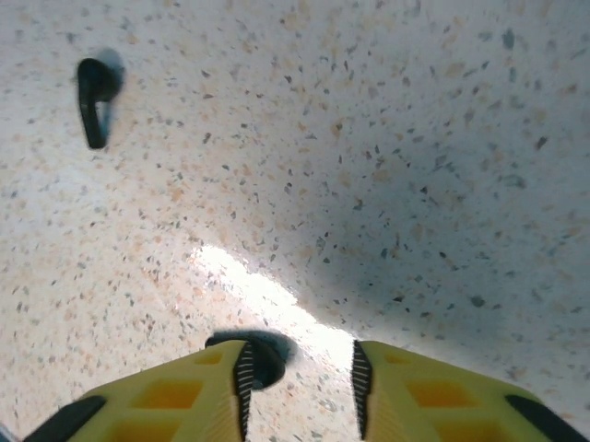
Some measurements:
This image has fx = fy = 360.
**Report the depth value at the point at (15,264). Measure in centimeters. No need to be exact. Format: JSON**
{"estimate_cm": 17}

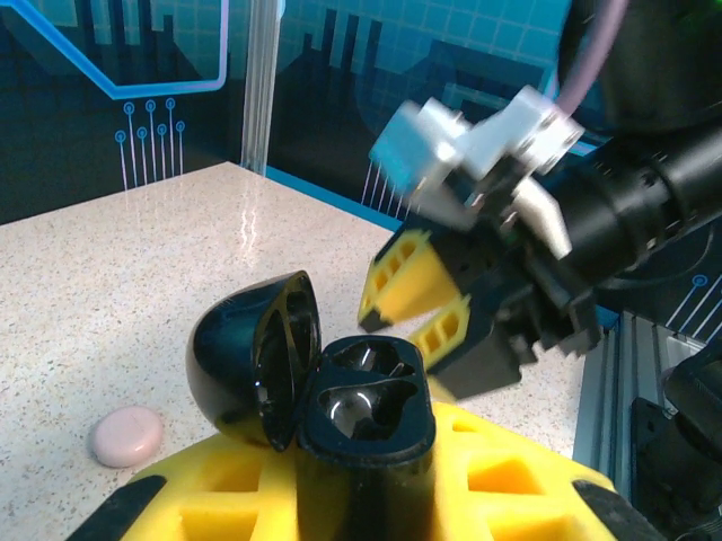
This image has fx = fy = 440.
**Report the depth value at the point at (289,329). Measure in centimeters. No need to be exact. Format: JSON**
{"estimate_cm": 8}

